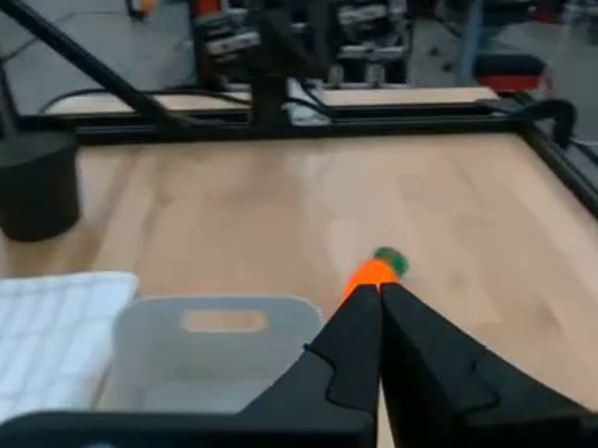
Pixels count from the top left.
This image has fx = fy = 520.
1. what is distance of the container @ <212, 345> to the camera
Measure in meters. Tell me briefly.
From where the picture was taken, the container @ <212, 345> is about 0.373 meters away.
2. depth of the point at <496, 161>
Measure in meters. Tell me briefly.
Measured from the camera, the point at <496, 161> is 0.640 meters away.
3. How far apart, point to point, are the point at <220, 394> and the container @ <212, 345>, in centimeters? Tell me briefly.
The straight-line distance between the point at <220, 394> and the container @ <212, 345> is 3.7 centimeters.
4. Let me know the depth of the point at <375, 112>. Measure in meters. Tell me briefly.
Looking through the camera, the point at <375, 112> is about 0.735 meters away.
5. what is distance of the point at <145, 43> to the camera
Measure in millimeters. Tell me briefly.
From the viewpoint of this photo, the point at <145, 43> is 3007 millimeters away.
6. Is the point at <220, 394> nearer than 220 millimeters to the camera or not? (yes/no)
No.
